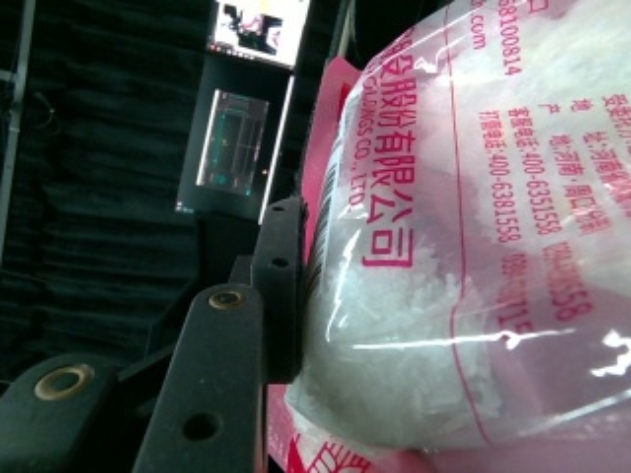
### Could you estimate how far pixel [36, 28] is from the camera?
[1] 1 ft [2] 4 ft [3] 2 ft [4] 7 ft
4

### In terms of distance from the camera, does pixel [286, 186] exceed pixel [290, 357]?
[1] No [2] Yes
2

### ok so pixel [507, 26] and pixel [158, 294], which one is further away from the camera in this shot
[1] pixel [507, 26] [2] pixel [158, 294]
2

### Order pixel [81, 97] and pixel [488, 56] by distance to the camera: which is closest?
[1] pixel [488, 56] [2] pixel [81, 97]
1

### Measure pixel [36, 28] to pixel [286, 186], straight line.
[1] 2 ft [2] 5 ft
2

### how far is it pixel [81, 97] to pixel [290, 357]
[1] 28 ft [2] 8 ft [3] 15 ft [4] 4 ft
2

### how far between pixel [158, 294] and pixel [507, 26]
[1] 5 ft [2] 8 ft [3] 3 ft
2

